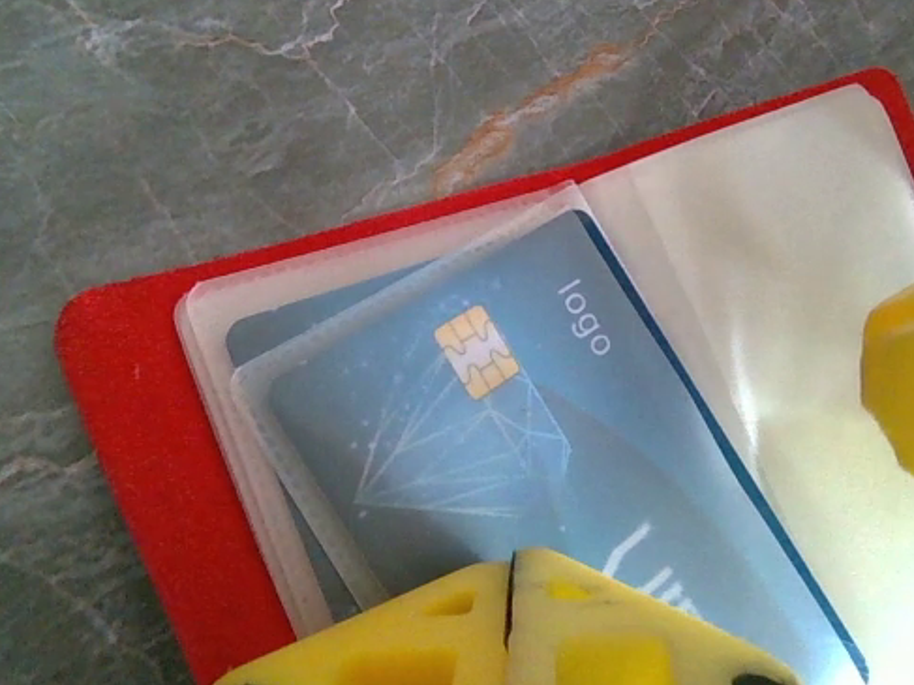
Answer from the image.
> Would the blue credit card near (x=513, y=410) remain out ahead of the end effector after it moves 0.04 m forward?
No.
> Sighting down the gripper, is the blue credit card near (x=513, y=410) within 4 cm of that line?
Yes.
